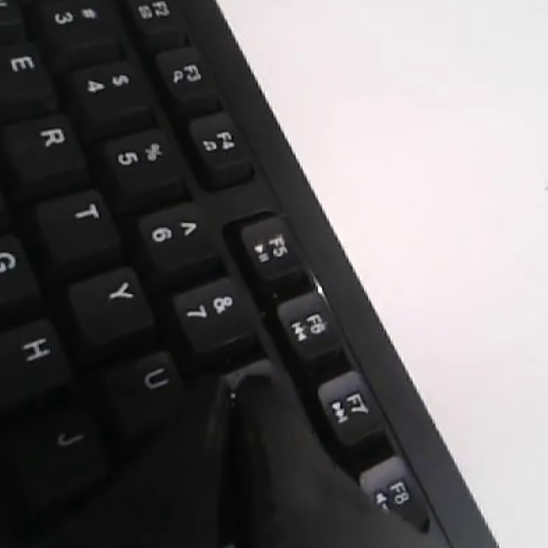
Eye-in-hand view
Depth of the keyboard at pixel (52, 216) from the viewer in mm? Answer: 143
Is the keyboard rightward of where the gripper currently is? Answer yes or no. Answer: no
